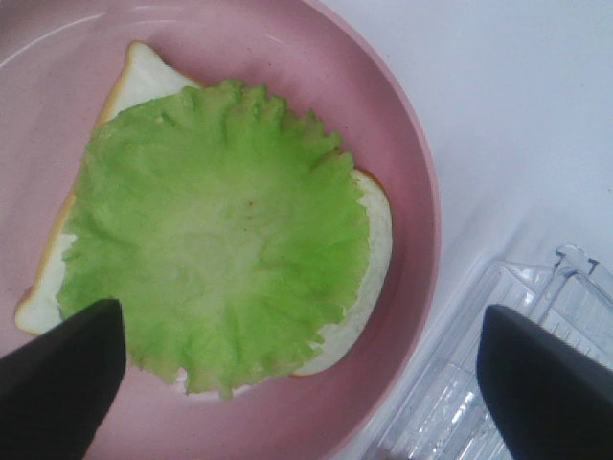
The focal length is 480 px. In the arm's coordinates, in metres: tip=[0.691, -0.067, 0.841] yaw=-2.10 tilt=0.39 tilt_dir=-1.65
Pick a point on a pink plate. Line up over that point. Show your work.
Pink plate: pixel (62, 47)
Spot straight below the gripper: (241, 261)
Offset right in the picture ≈ -0.055 m
Offset up in the picture ≈ 0.077 m
Picture right, in the arm's axes = (cos(yaw), sin(yaw)) = (cos(-2.10), sin(-2.10)) = (-0.505, -0.863)
Picture up, in the arm's axes = (-sin(yaw), cos(yaw)) = (0.863, -0.505)
Move = offset right × picture right + offset up × picture up = -0.055 × (-0.505, -0.863) + 0.077 × (0.863, -0.505) = (0.094, 0.009) m
Target = tip + move = (0.691, -0.067) + (0.094, 0.009) = (0.785, -0.058) m
Length of the move = √(0.094² + 0.009²) = 0.094 m
Lined up to begin with (within 0.02 m)? 0.094 ≥ 0.02, so no
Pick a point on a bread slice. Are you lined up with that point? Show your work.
Bread slice: pixel (146, 79)
Spot straight below the gripper: (241, 261)
Offset right in the picture ≈ -0.029 m
Offset up in the picture ≈ 0.066 m
Picture right, in the arm's axes = (cos(yaw), sin(yaw)) = (cos(-2.10), sin(-2.10)) = (-0.505, -0.863)
Picture up, in the arm's axes = (-sin(yaw), cos(yaw)) = (0.863, -0.505)
Move = offset right × picture right + offset up × picture up = -0.029 × (-0.505, -0.863) + 0.066 × (0.863, -0.505) = (0.072, -0.008) m
Target = tip + move = (0.691, -0.067) + (0.072, -0.008) = (0.763, -0.075) m
Length of the move = √(0.072² + (-0.008)²) = 0.072 m
Lined up (within 0.02 m)? 0.072 ≥ 0.02, so no
